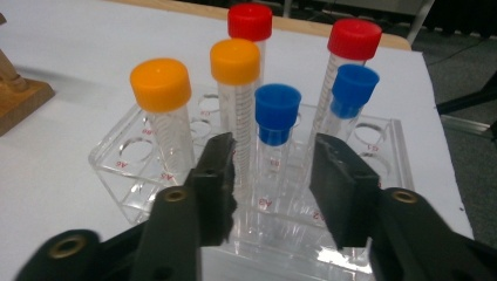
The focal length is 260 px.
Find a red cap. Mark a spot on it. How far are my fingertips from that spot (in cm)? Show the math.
Where the fingertips would meet: at (268, 155), depth ≈ 11.2 cm
Red cap: at (249, 14), depth ≈ 11.4 cm
Forward = object depth - fingertip depth = 11.4 - 11.2 = 0.2 cm
Right of the fingertips ≈ -0.8 cm
Down from the fingertips ≈ -6.3 cm
Straight-line distance = sqrt(forward^2 + right^2 + down^2) = sqrt(0.2^2 + (-0.8)^2 + (-6.3)^2) = 6.4 cm
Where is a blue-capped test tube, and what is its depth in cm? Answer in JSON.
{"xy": [278, 97], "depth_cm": 8.9}
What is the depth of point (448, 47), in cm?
167.9
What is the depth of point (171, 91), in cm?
9.0
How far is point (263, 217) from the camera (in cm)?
12.5
